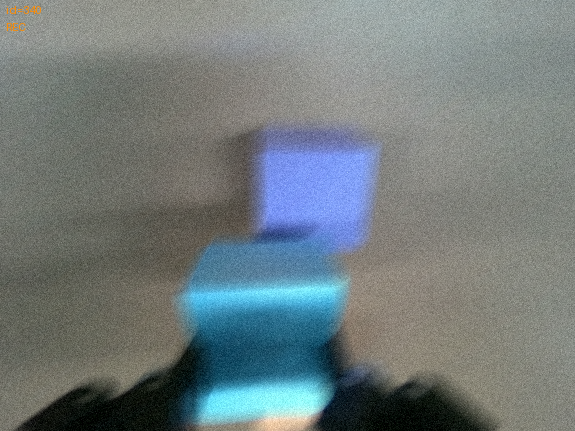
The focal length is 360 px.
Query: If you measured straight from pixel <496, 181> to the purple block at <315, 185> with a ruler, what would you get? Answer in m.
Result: 0.163
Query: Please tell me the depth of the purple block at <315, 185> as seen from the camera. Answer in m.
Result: 0.187
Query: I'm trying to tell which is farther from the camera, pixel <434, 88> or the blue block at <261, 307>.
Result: pixel <434, 88>
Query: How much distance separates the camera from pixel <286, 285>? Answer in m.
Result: 0.136
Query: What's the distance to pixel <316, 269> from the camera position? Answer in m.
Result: 0.147
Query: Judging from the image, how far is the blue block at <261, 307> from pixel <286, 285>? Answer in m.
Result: 0.014
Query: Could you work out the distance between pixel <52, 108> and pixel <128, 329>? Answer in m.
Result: 0.185
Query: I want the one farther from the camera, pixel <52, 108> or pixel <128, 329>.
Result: pixel <128, 329>
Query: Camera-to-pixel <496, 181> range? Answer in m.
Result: 0.265
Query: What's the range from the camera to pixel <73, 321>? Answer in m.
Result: 0.298
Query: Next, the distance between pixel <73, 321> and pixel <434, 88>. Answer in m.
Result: 0.334
